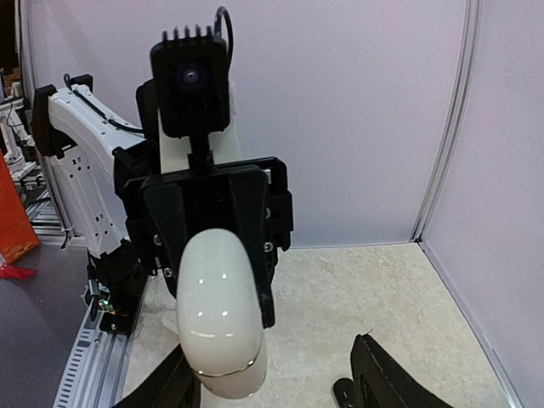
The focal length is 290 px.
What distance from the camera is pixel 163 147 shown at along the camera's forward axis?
0.535 ft

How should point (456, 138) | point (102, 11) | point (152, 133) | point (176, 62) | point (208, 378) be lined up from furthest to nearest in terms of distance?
1. point (456, 138)
2. point (102, 11)
3. point (152, 133)
4. point (176, 62)
5. point (208, 378)

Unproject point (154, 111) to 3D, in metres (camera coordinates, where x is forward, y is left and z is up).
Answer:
(0.214, 0.096, 0.074)

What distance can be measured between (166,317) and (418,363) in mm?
497

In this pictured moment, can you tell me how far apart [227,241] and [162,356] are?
48.3 centimetres

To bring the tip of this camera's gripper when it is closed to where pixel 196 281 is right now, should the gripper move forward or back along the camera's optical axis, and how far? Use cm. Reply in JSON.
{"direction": "back", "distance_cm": 2.0}

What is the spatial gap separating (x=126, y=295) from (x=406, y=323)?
57.6 centimetres

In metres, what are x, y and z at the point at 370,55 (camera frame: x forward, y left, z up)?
(0.543, -0.207, 0.315)

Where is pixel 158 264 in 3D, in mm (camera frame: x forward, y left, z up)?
(171, 73, -39)

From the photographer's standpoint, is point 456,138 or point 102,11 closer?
point 102,11

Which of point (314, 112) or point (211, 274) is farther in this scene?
point (314, 112)

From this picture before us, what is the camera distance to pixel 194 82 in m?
0.122

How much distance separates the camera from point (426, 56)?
54.4 cm

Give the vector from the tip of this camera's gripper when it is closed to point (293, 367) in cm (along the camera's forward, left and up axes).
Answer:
(35.8, -3.4, -23.5)

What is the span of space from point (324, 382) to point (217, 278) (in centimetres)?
46.6

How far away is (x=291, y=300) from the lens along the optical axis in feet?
1.917

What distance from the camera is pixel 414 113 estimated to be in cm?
61.9

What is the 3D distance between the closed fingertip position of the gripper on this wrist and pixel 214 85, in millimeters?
116

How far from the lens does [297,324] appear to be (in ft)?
1.750

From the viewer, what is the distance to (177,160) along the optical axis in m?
0.167

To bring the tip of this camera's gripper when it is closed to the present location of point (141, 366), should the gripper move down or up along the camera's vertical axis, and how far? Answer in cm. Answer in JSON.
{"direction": "down", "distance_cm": 23.8}

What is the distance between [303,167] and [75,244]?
651 millimetres

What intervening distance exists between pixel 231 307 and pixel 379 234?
805mm

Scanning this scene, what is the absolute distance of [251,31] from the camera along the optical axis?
50.2cm

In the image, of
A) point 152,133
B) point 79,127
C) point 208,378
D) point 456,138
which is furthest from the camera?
point 456,138

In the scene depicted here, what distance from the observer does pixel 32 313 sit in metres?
0.461
